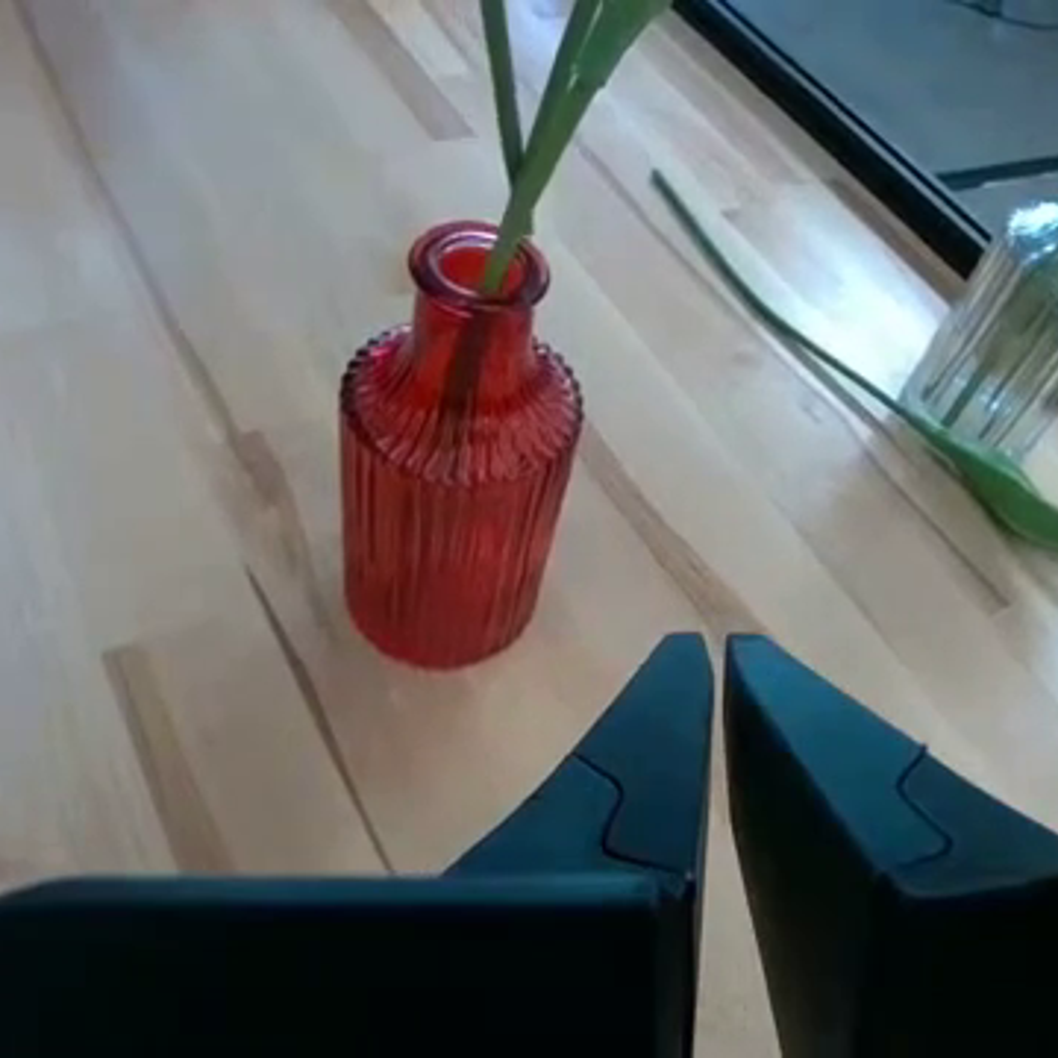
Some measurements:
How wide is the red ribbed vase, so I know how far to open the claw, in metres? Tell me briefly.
Just about 0.056 metres.
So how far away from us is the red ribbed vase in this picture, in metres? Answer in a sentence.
It's 0.215 metres away.
